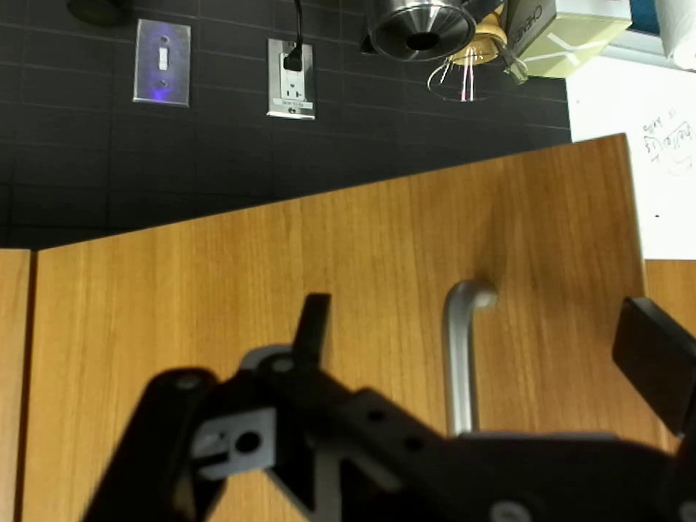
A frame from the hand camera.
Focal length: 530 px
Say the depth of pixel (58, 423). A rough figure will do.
37cm

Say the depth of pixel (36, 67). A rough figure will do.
68cm

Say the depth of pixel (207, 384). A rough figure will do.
11cm

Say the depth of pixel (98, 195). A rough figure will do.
68cm

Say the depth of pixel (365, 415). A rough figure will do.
9cm

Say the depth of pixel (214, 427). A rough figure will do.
11cm

